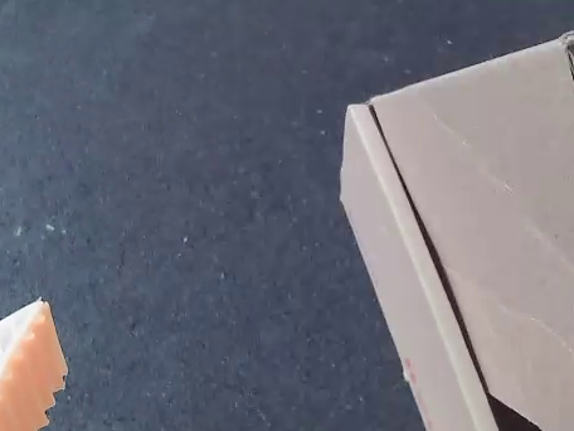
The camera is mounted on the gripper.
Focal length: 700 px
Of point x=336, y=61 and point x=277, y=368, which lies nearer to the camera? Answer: Point x=277, y=368
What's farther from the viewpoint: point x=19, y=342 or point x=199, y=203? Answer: Point x=199, y=203
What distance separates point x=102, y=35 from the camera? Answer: 32 cm
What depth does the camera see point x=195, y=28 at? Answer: 32 cm
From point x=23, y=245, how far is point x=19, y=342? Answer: 19 cm
